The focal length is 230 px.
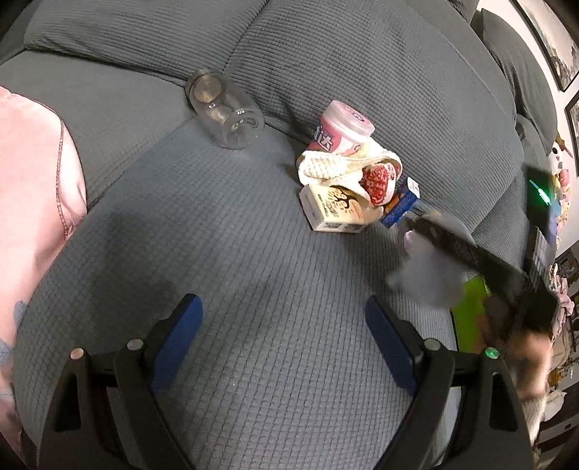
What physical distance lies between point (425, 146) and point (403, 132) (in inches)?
1.91

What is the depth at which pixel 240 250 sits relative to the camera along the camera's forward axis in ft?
0.617

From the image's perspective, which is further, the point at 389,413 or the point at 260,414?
the point at 389,413

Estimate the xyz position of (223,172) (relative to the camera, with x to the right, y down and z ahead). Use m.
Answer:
(-0.069, -0.066, 0.230)

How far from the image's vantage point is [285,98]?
31.1cm

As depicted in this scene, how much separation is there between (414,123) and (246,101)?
0.856 feet

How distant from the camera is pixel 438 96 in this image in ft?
0.877

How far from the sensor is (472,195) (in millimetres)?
381

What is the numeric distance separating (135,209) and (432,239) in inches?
9.63

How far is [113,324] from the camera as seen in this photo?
0.108 meters

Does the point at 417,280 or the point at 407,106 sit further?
the point at 407,106

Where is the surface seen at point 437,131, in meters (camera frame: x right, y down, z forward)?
(0.250, -0.174, 0.304)

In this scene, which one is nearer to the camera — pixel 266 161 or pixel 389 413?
pixel 389 413

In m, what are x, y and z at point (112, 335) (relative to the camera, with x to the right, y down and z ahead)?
(-0.111, 0.064, 0.104)

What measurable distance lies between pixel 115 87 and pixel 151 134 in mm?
127

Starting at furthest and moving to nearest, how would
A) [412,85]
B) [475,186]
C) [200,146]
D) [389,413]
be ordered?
1. [475,186]
2. [412,85]
3. [200,146]
4. [389,413]

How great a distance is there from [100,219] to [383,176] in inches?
12.51

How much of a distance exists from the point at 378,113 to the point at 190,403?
1.324 feet

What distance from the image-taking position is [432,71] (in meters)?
0.247

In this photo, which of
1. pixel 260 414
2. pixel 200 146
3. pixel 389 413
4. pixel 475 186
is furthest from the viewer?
pixel 475 186

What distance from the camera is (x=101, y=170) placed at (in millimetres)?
158

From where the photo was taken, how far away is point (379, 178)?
11.20 inches

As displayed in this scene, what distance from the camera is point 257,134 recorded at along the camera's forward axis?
25.5 cm
